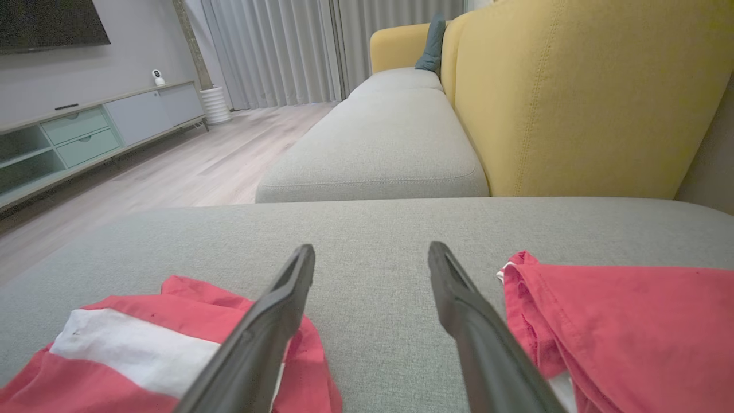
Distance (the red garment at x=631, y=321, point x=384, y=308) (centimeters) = 18
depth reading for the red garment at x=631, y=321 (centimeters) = 18
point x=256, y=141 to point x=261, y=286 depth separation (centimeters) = 205
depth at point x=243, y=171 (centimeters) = 177
